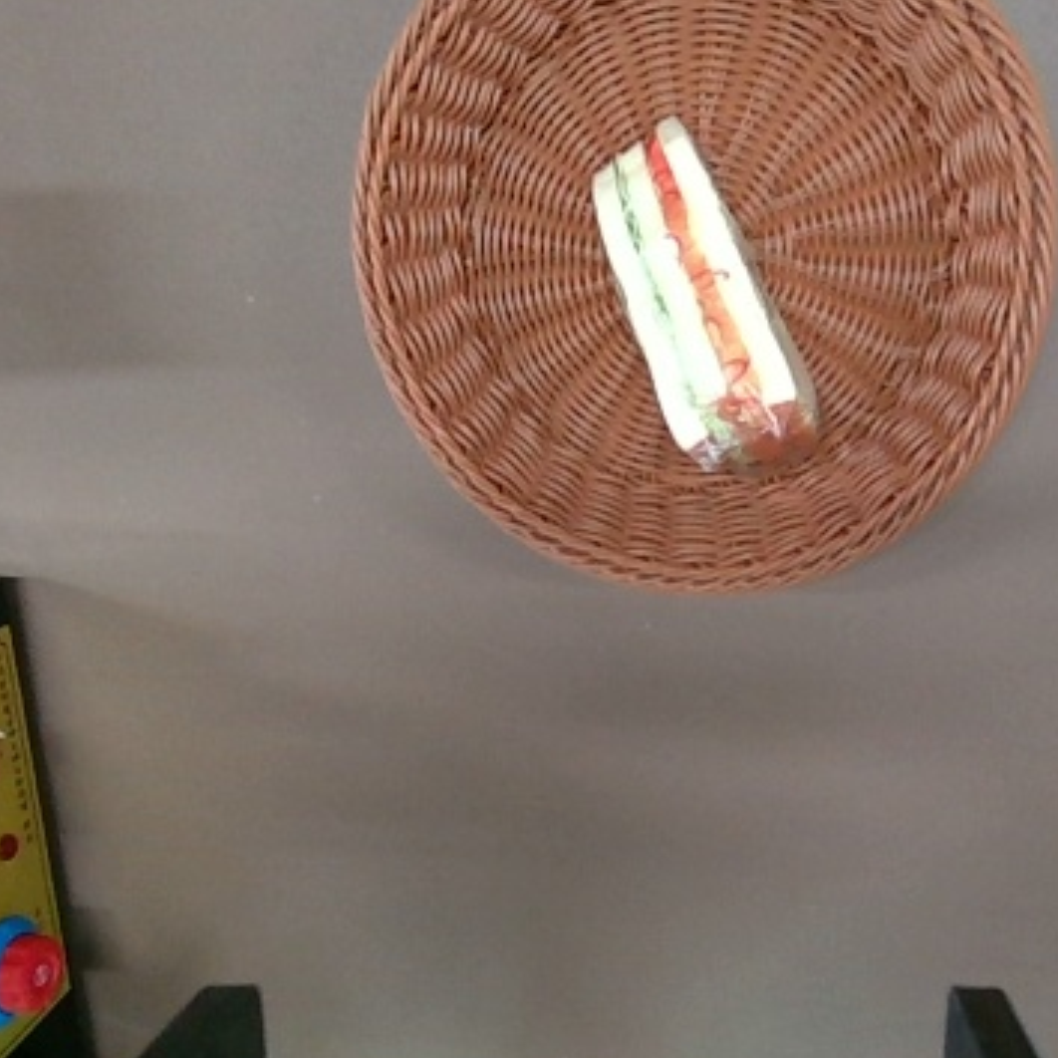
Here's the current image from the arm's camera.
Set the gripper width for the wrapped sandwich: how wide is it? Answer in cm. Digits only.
5.0
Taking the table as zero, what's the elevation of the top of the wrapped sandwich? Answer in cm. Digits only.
12.5
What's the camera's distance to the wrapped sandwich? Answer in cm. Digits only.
43.3
